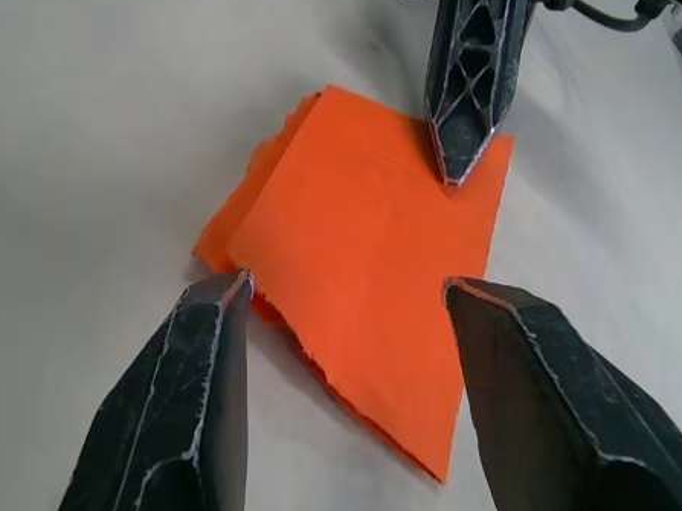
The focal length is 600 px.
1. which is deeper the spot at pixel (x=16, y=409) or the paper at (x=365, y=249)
The paper at (x=365, y=249).
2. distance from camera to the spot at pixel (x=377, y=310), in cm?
14.4 centimeters.
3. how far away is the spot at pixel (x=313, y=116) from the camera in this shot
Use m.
0.158 meters.
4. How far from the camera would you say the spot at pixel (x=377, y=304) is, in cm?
14.5 centimeters.
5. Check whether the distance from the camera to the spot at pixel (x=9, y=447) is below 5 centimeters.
No.
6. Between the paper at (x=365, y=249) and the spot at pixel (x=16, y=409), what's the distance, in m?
0.086 meters.
